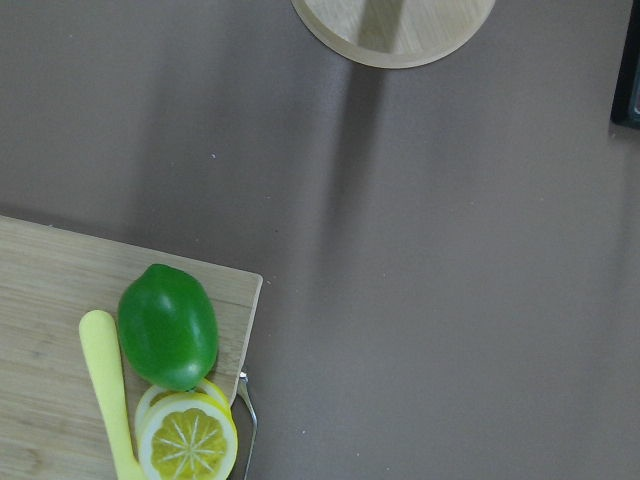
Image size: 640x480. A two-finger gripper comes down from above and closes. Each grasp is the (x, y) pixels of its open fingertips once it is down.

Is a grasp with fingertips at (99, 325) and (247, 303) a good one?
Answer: Yes

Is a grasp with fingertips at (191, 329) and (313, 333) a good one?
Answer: No

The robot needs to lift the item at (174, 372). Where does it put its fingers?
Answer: [[112, 325], [237, 319]]

